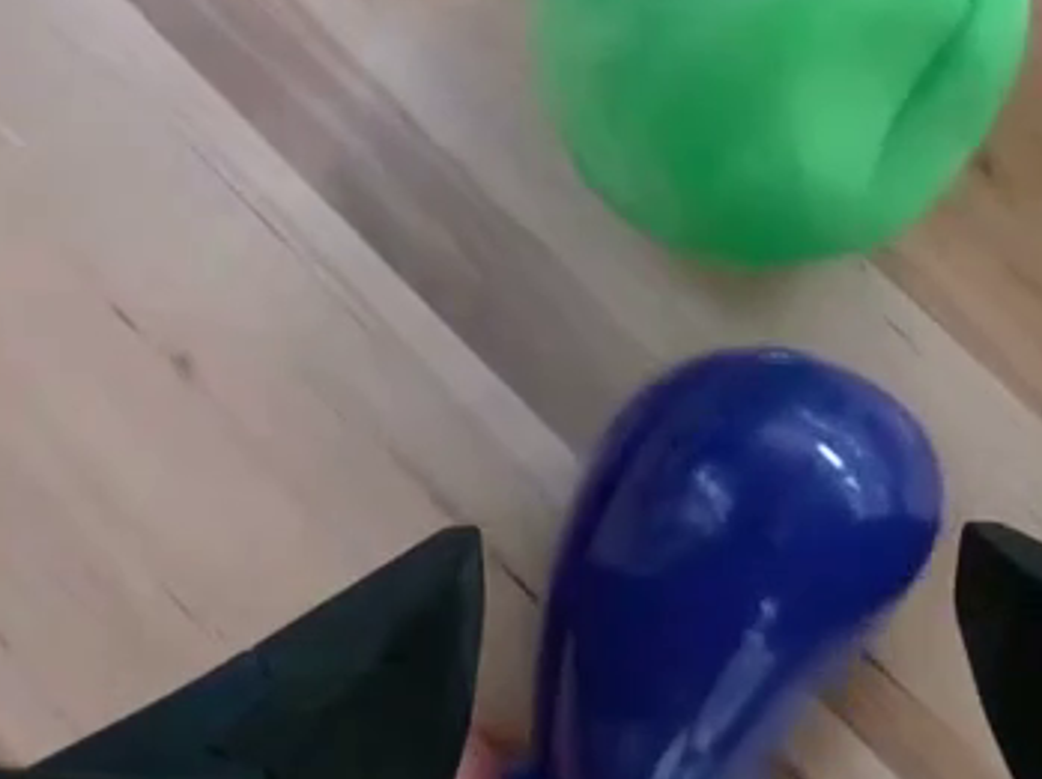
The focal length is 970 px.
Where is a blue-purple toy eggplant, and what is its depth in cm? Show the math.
Pixel: (727, 592)
Edge pixels: (557, 560), (795, 709)
Span in the image = √((795 − 557)² + (709 − 560)²) = 281 px
Actual span ≈ 2.8 cm
Distance = focal length × actual span / span in the image = 970 × 2.8 / 281 = 9.7 cm
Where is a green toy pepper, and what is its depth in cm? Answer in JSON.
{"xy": [777, 52], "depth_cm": 8.5}
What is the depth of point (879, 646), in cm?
12.0
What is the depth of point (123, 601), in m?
0.136
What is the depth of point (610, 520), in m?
0.095
